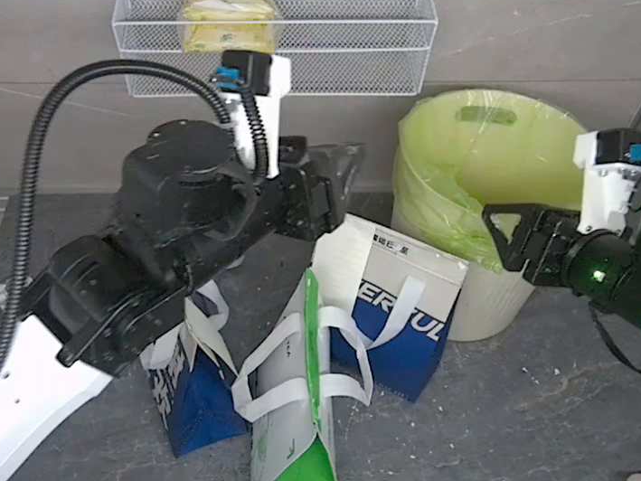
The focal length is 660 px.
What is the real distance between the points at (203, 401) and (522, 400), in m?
0.47
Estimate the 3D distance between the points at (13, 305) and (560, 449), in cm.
80.4
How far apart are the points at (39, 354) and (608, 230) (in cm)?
47.8
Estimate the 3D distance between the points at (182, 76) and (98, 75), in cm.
5.8
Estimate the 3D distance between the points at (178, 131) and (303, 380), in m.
0.37
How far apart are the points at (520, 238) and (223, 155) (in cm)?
31.5
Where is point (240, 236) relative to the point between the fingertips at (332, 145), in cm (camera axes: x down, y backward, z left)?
8.3, 10.5, 7.8
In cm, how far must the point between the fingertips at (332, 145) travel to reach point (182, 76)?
17.5
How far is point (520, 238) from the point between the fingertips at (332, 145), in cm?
18.7
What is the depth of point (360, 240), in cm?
83.9
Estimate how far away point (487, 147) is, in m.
0.97
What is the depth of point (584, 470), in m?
0.90
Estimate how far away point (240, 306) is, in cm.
107.2
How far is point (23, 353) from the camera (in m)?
0.41
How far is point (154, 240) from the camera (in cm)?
41.5
